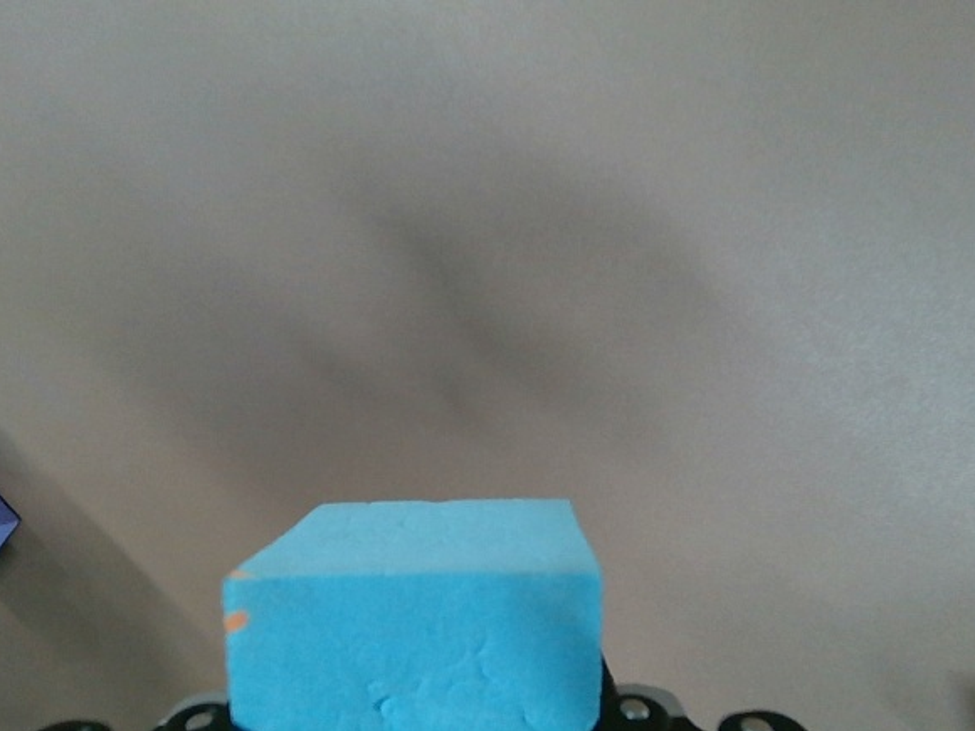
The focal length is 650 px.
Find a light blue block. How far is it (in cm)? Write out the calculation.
Location: (414, 646)
Endpoints: (227, 652), (600, 652)
Size in the image = 600 − 227 = 373 px
Physical size ≈ 6.0 cm
Distance from the camera = focal length × physical size / size in the image = 650 × 6.0 / 373 = 10.5 cm
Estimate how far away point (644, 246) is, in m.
0.305
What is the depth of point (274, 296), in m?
0.371
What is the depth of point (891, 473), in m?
0.290
